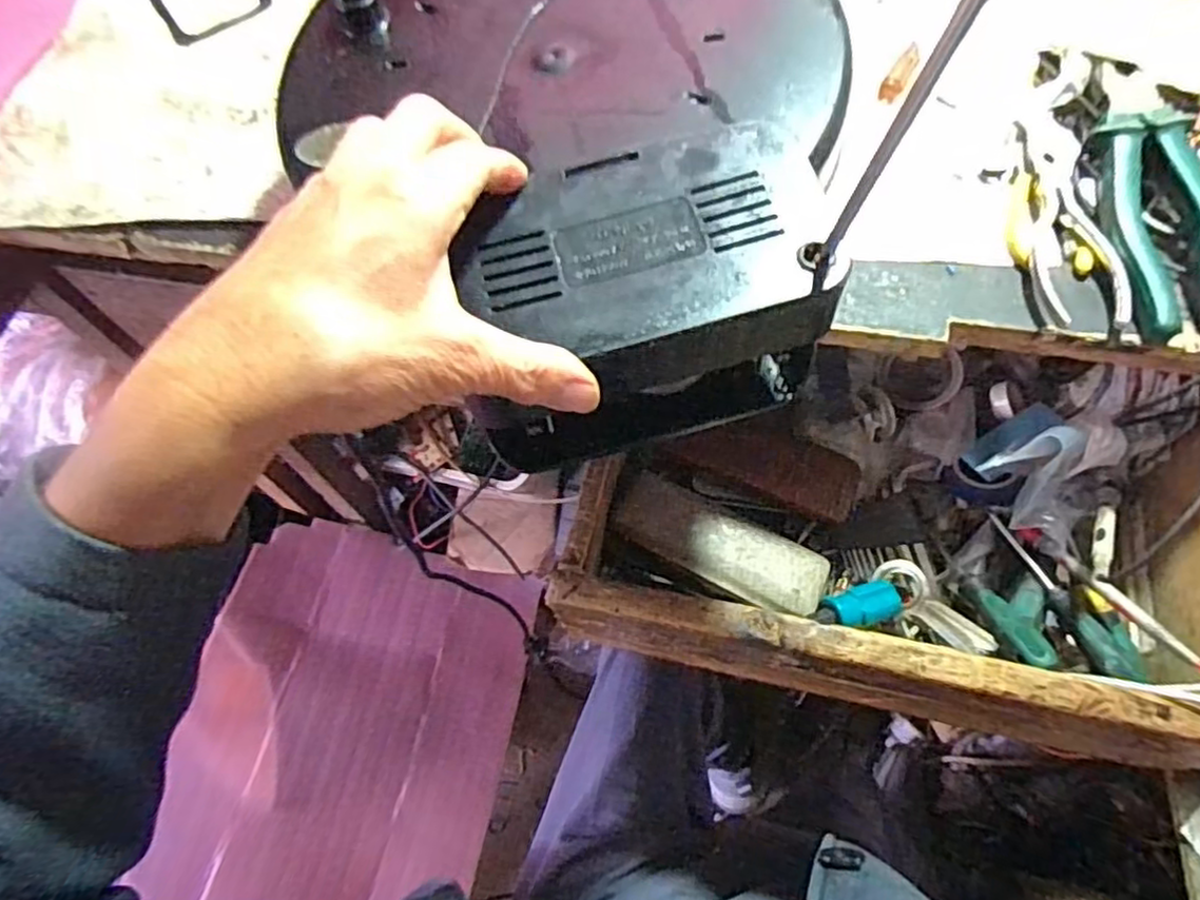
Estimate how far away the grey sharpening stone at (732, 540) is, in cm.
49.4
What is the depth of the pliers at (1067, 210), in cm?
41.3
